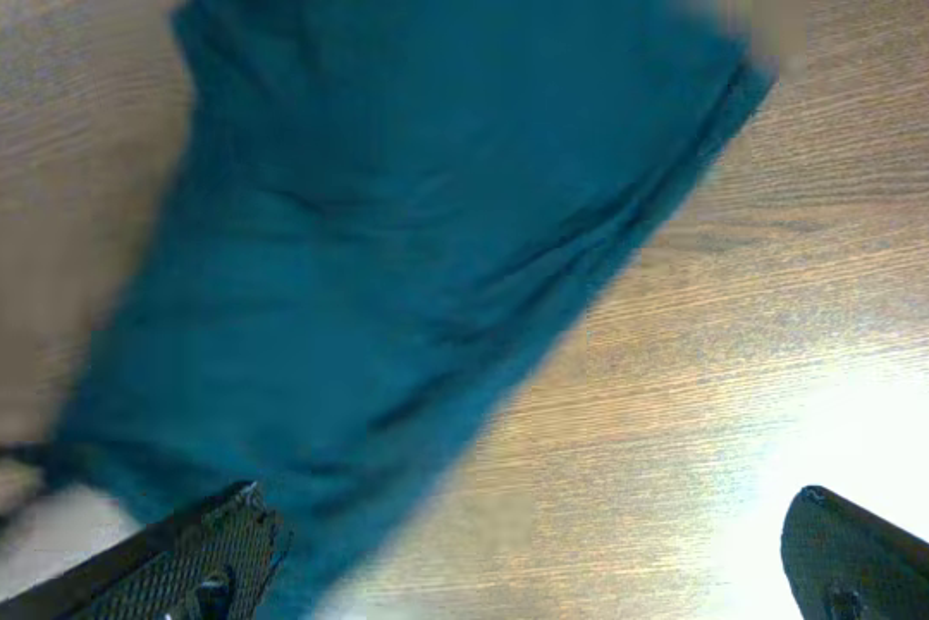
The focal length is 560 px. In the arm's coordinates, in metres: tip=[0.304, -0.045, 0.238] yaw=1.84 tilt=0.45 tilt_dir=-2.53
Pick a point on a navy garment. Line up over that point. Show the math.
Navy garment: at (449, 148)
Going straight down, the gripper lands at: (593, 362)
Offset right in the image: about -0.091 m
Offset up in the image: about 0.133 m
Image right, in the arm's axes = (cos(yaw), sin(yaw)) = (cos(1.84), sin(1.84)) = (-0.266, 0.964)
Image up, in the arm's axes = (-sin(yaw), cos(yaw)) = (-0.964, -0.266)
Move = offset right * image right + offset up * image up = -0.091 * (-0.266, 0.964) + 0.133 * (-0.964, -0.266) = (-0.104, -0.123) m
Goal = tip + move = (0.304, -0.045) + (-0.104, -0.123) = (0.200, -0.168) m
Distance to move = sqrt((-0.104)^2 + (-0.123)^2) = 0.161 m
Lined up to begin with (within 0.02 m)? 0.161 >= 0.02, so no
